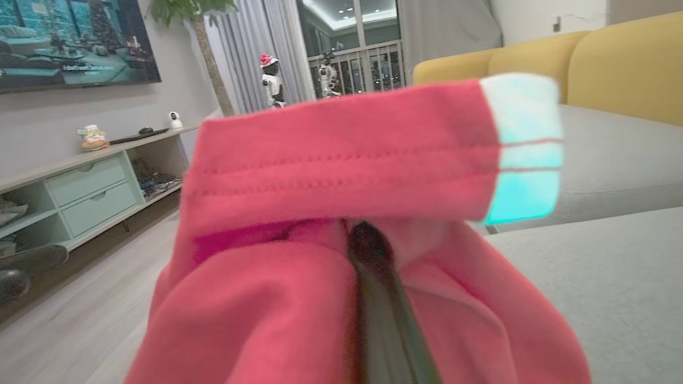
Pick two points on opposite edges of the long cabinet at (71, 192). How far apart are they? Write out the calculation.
Physical span ≈ 39.7 cm
Edge pixels: (61, 161), (87, 240)
Apparent span = sqrt((87 - 61)^2 + (240 - 161)^2) = 83 px
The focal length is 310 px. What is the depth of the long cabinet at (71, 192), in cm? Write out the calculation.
Distance from the camera = focal length * physical span / apparent span = 310 * 39.7 / 83 = 148.3 cm
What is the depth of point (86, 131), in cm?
179.1
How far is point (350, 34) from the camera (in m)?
3.957
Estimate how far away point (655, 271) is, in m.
0.348
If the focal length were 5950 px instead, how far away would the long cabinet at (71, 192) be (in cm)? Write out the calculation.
Distance from the camera = focal length * physical span / apparent span = 5950 * 39.7 / 83 = 2846.0 cm
